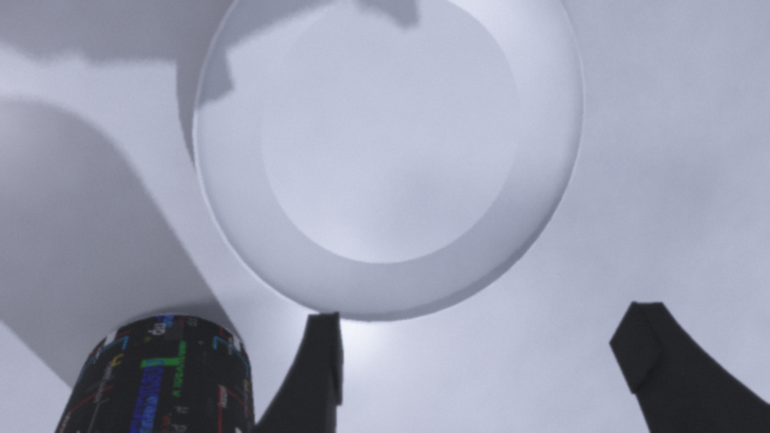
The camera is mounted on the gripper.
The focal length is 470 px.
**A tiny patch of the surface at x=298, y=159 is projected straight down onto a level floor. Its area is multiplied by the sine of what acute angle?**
90°.

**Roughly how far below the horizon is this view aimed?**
63°.

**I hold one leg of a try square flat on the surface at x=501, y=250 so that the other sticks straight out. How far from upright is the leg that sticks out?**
34°.

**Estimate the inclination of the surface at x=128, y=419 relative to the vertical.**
0°.

